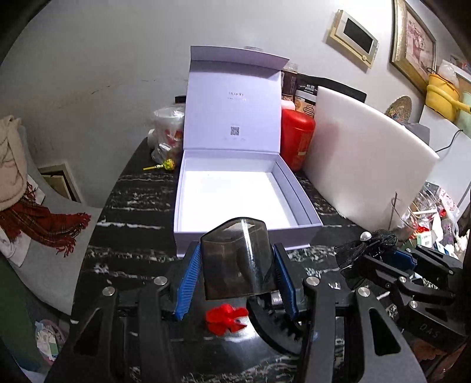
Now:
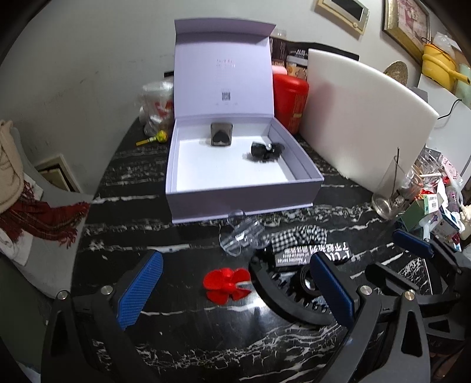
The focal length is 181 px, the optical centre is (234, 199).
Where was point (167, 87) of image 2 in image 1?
[178, 116]
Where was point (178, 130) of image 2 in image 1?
[186, 161]
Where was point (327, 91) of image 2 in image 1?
[332, 131]
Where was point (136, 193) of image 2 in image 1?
[142, 222]
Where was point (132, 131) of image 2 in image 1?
[139, 153]
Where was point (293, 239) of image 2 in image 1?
hidden
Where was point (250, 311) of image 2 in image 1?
[246, 342]
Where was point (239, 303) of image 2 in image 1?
[235, 334]
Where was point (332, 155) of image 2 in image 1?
[332, 195]
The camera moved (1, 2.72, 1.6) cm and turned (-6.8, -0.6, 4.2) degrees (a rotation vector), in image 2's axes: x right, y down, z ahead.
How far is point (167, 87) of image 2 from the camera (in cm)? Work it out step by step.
Same point in image 1: (178, 116)
Lens distortion: too large to triangulate
Depth ~ 31.6 cm
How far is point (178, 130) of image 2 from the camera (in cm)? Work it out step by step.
Same point in image 1: (186, 161)
Lens distortion: too large to triangulate
Depth ~ 36.4 cm
